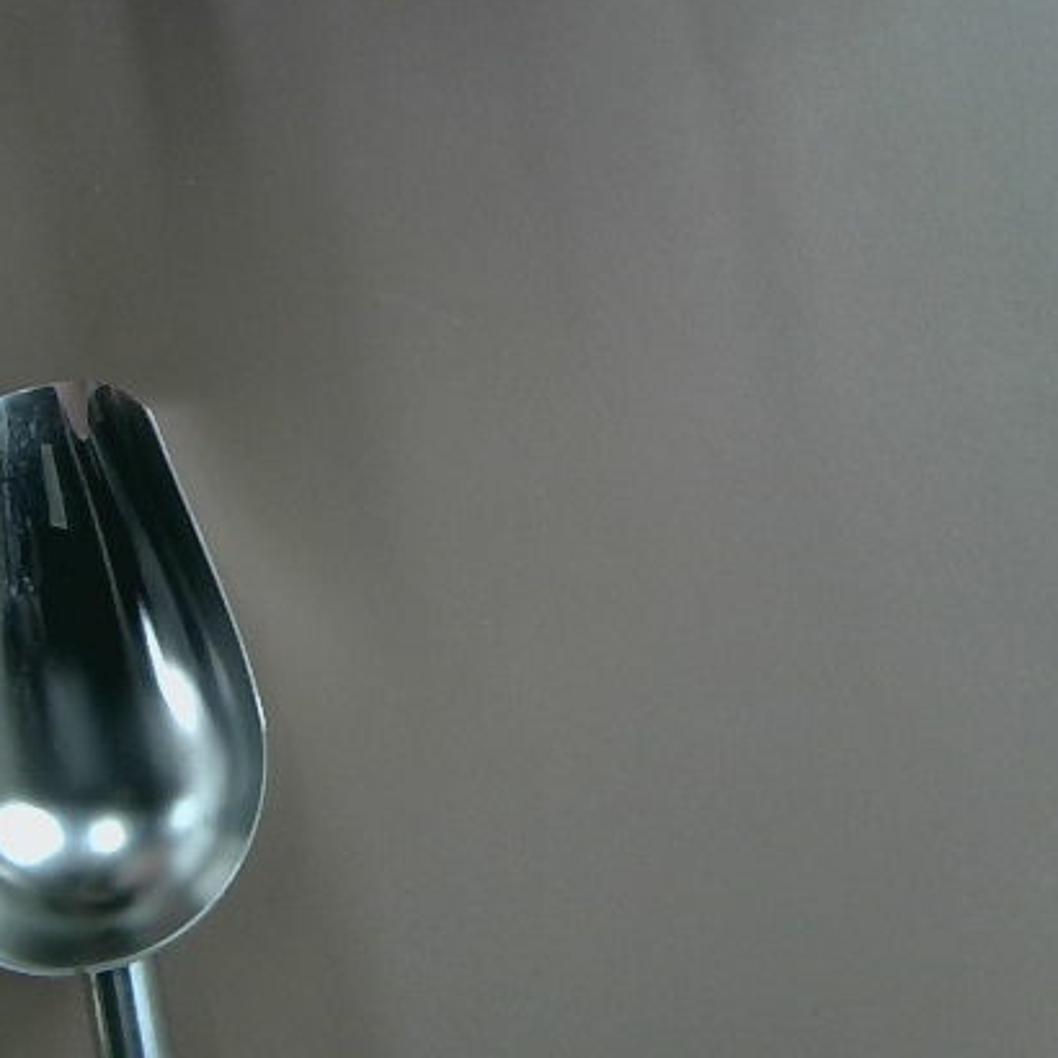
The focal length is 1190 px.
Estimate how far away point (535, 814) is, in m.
0.34
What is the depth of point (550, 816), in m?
0.34
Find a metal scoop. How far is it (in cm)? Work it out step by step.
Location: (76, 759)
Edge pixels: (67, 970), (81, 384)
Size in the image = √((81 - 67)² + (970 - 384)²) = 586 px
True size ≈ 14.8 cm
Depth = focal length × true size / size in the image = 1190 × 14.8 / 586 = 30.1 cm
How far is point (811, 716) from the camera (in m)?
0.34
